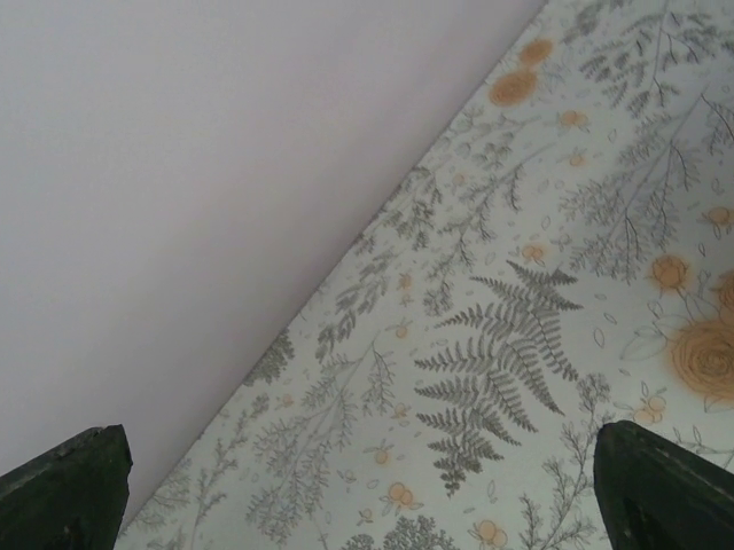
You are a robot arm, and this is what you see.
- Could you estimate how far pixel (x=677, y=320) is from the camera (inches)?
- About 11.1 in.
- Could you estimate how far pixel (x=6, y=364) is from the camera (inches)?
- About 11.7 in.
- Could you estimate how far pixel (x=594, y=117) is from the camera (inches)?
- About 14.6 in.
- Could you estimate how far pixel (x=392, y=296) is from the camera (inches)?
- About 15.2 in.
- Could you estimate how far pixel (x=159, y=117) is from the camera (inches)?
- About 11.6 in.
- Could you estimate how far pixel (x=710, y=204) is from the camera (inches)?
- About 11.9 in.
